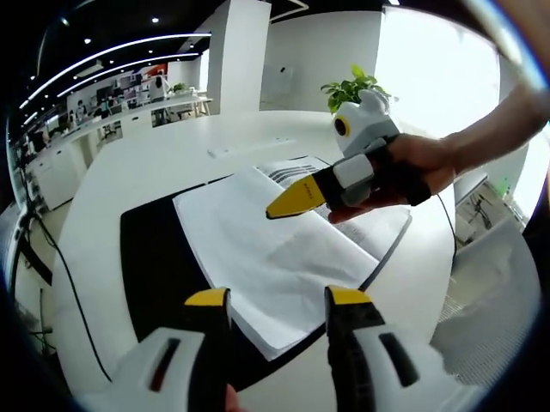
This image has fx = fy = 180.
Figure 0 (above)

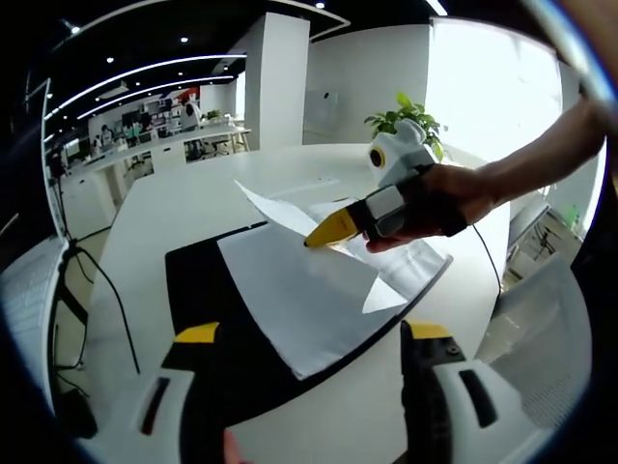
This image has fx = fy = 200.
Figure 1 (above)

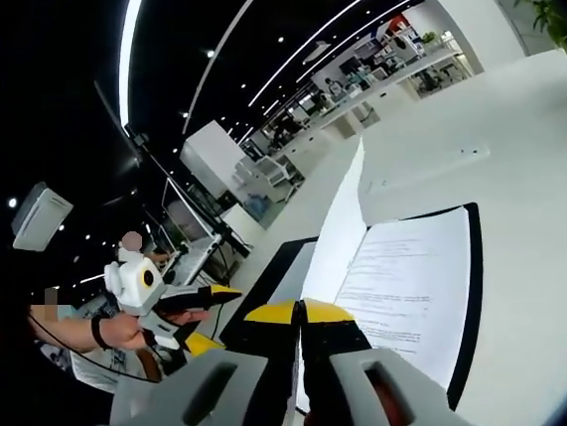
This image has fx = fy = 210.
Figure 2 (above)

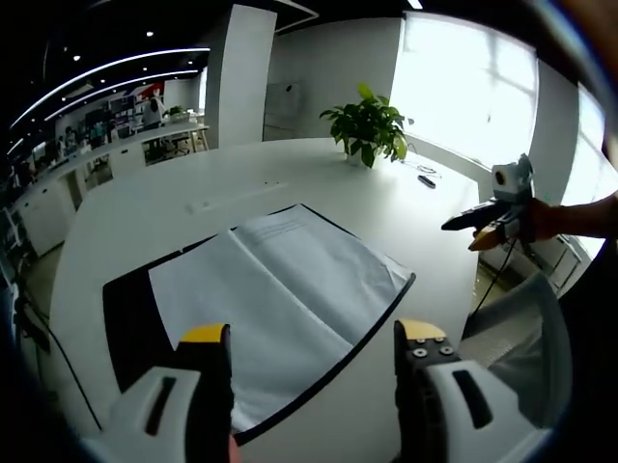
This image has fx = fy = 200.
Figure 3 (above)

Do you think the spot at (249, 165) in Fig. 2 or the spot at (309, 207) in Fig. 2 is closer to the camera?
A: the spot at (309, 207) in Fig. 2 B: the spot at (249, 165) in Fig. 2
A
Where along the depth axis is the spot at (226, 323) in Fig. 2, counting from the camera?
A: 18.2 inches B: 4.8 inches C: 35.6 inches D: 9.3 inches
A
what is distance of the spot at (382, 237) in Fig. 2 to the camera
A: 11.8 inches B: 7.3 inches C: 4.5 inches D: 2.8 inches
A
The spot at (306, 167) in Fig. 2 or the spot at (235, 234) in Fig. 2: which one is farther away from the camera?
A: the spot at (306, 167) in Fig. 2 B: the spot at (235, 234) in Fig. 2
A
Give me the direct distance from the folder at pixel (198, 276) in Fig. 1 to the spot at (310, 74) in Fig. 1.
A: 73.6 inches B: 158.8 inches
B
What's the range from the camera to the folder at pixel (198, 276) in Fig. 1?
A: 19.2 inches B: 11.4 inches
B
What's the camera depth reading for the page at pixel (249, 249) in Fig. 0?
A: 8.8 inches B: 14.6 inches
A
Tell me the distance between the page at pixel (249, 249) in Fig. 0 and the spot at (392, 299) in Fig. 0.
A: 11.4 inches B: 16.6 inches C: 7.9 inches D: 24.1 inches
C
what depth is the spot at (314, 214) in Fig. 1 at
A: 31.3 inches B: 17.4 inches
B
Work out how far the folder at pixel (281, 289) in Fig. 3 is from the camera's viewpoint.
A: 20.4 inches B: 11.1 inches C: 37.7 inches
B
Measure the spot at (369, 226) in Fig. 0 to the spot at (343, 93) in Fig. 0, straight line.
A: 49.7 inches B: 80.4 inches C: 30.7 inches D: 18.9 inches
C
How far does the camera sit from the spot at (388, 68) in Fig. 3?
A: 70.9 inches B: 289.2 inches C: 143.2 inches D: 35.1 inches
A
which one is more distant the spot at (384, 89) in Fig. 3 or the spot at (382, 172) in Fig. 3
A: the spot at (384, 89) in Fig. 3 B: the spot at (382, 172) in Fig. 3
A
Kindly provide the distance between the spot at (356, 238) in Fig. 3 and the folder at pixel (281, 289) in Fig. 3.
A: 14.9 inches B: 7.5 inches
B
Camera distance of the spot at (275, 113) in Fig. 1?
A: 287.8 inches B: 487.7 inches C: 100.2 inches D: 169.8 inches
C
